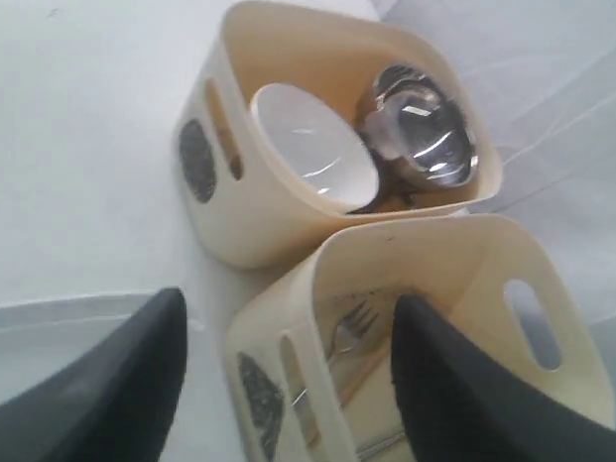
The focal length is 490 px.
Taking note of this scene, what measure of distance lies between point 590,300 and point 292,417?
45.2 cm

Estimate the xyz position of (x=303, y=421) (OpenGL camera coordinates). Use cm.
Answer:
(-0.3, -10.5, -27.7)

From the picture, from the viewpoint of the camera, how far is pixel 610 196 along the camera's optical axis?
0.563m

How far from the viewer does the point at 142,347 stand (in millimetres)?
92

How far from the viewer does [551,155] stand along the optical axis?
615 millimetres

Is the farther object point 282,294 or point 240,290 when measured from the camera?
point 240,290

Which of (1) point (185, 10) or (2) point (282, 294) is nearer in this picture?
(2) point (282, 294)

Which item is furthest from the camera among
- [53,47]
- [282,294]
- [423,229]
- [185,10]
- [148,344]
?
[185,10]

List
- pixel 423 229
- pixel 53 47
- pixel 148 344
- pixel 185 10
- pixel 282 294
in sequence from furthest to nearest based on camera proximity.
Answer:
pixel 185 10 → pixel 53 47 → pixel 423 229 → pixel 282 294 → pixel 148 344

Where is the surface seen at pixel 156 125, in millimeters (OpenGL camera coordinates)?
(-136, 95, -436)

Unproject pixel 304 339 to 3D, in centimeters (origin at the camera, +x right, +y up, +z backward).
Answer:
(-0.2, -5.7, -25.8)

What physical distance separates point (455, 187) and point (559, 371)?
0.548 feet

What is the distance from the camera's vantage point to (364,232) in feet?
1.039

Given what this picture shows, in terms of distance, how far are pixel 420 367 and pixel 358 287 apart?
1.011 feet

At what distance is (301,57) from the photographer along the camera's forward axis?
1.363 feet

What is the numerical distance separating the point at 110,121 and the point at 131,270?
0.144 metres

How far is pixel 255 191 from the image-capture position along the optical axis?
0.312 m

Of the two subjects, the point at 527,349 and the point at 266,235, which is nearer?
the point at 266,235

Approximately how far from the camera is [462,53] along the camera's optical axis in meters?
0.698

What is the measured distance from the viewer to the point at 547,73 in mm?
606

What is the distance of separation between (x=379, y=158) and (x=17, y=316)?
0.900ft

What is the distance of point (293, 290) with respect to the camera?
10.87 inches

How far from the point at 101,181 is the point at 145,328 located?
31.8 cm
